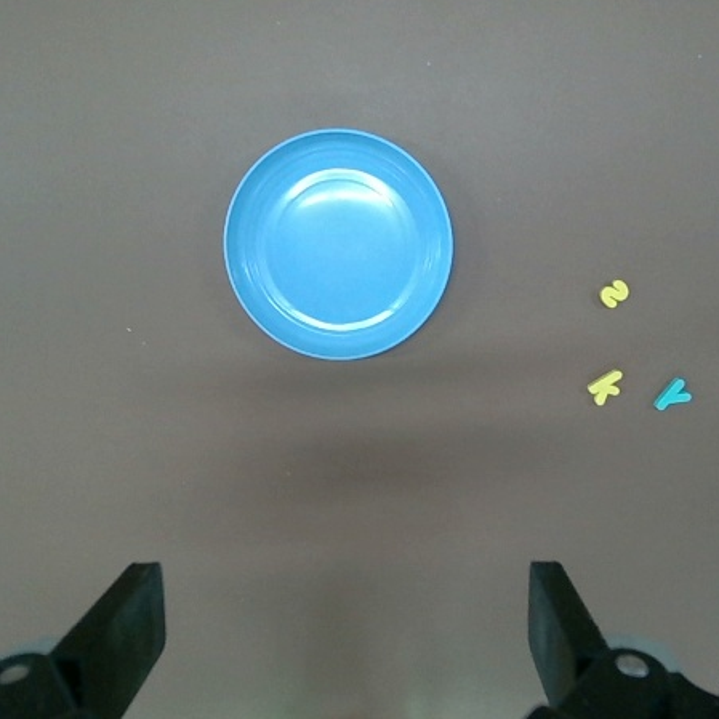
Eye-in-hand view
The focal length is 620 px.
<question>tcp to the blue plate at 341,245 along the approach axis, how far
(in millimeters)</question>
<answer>Still 401 mm.</answer>
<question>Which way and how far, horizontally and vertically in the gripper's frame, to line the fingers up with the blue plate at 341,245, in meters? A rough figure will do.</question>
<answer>In the gripper's frame, pointing the fingers straight at the blue plate at 341,245 calls for a shift of 0.03 m to the left and 0.11 m up.</answer>
